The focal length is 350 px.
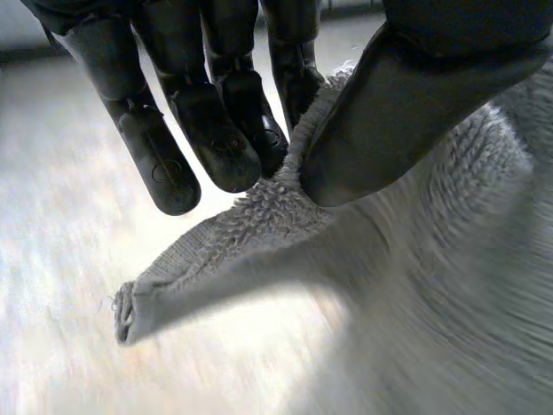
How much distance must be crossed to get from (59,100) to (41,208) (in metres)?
0.385

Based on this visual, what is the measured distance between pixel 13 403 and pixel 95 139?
0.557 m

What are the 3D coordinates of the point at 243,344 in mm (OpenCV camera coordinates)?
(-50, 209, 530)

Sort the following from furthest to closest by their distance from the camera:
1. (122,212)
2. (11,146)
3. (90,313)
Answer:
1. (11,146)
2. (122,212)
3. (90,313)

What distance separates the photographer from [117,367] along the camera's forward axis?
0.500 m

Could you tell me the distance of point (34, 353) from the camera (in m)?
0.509

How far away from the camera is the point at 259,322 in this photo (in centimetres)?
55.4

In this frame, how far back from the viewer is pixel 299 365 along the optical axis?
1.681 ft

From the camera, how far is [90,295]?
570 mm

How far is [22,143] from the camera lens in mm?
803

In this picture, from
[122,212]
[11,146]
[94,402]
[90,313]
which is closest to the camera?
[94,402]

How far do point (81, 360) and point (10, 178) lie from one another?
45.7cm

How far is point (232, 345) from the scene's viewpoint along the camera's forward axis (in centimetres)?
52.9

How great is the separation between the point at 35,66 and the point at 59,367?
36.60 inches

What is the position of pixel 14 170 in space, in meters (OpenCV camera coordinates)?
(-0.564, -0.080, 0.748)

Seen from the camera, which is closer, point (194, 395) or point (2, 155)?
point (194, 395)

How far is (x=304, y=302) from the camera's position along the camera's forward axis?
58.0 cm

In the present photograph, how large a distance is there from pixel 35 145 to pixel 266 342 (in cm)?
69.7

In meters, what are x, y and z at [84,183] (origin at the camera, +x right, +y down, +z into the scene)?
(-0.402, -0.050, 0.729)

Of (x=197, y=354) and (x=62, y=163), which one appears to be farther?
(x=62, y=163)

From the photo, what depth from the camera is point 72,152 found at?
78.7cm

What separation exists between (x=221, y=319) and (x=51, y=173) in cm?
50.4

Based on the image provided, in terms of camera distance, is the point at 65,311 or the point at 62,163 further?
the point at 62,163
